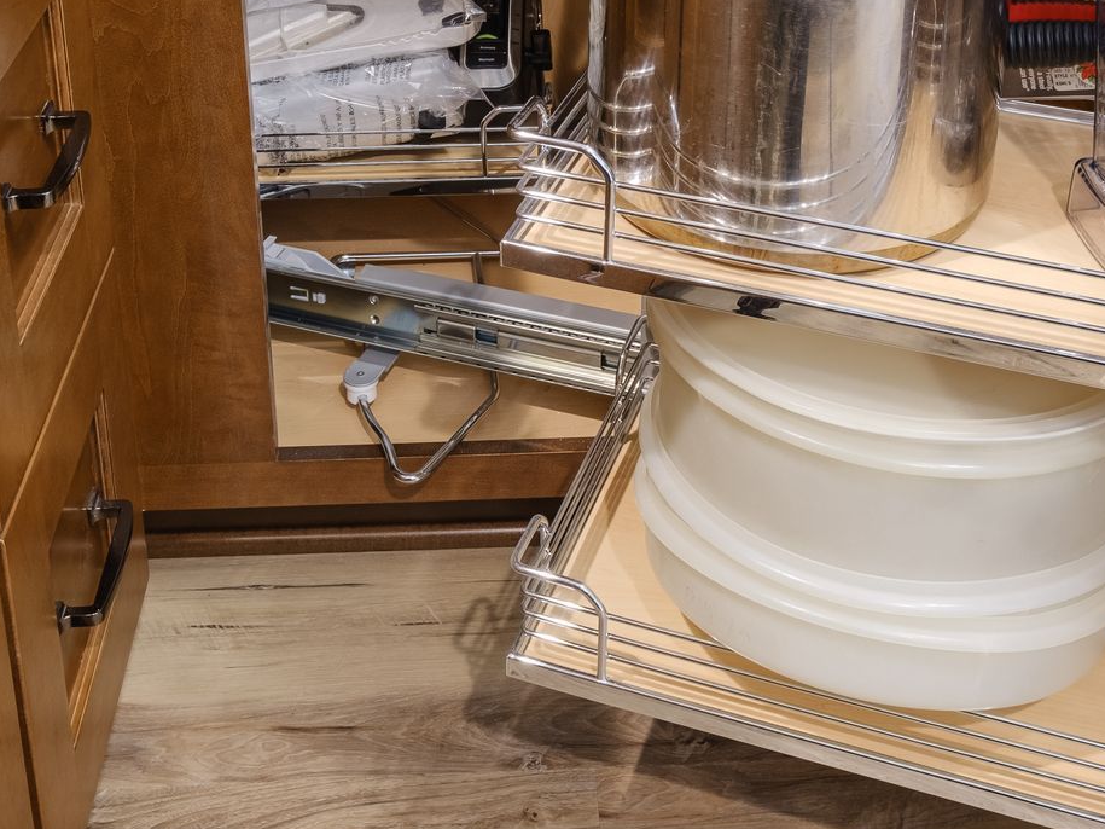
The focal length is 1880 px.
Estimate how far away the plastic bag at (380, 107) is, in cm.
169.9
